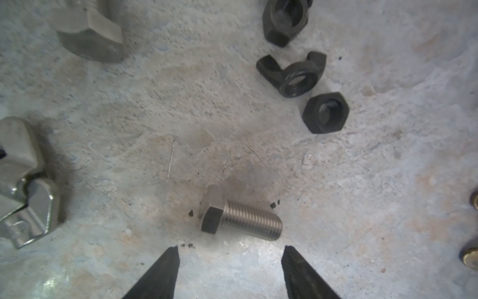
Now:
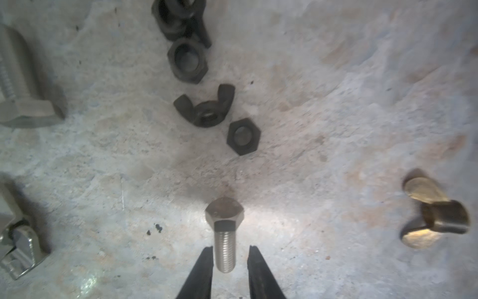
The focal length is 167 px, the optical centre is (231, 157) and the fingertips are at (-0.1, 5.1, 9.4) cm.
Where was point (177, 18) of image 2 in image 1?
out of view
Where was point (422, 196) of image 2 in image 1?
out of view
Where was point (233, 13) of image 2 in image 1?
out of view
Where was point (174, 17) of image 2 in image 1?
out of view
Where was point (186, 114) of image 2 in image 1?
[271, 76]
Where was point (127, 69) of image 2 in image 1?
[209, 15]
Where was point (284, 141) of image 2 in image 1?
[361, 129]
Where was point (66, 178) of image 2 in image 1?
[107, 130]
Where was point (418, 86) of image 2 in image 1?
out of view
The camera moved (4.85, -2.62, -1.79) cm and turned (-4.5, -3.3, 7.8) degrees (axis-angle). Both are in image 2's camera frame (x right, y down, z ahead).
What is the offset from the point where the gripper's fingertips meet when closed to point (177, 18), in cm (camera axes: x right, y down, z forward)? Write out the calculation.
Match in image 1: out of view, so can't triangulate
Estimated depth ~ 8.8 cm
Right of the camera ~ -2.9 cm
Down from the camera ~ -6.9 cm
Offset = (right, down, depth) - fingertips = (-2.9, -6.9, 8.8) - (-0.1, 5.1, 9.4) = (-2.8, -12.0, -0.6) cm
Is that point where the fingertips would close? no
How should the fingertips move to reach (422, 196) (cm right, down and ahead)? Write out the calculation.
Match in image 1: out of view, so can't triangulate
Estimated depth ~ 12.4 cm
Right of the camera ~ 14.2 cm
Down from the camera ~ 2.6 cm
Offset = (right, down, depth) - fingertips = (14.2, 2.6, 12.4) - (-0.1, 5.1, 9.4) = (14.3, -2.5, 3.0) cm
Is that point where the fingertips would close? no
